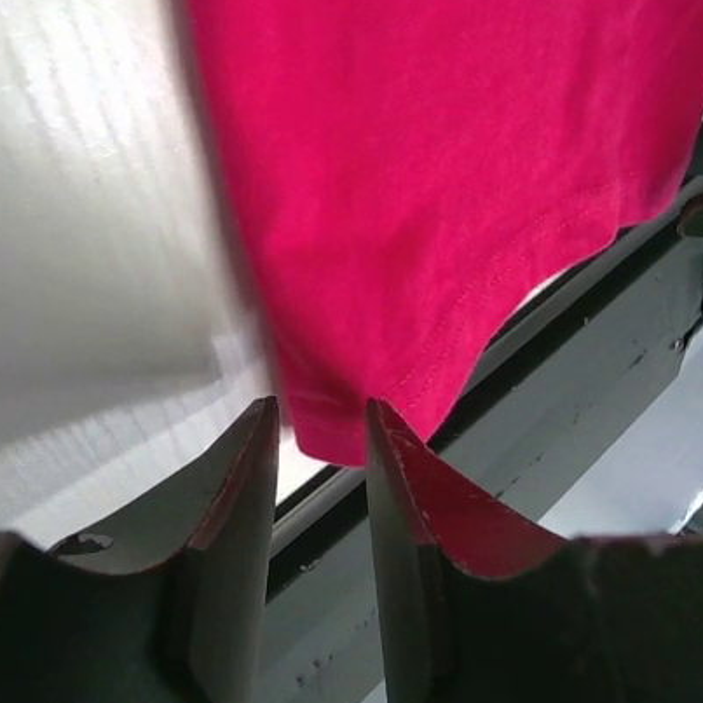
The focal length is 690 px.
range to the shirt at (463, 116) from gripper tips: 7.3 centimetres
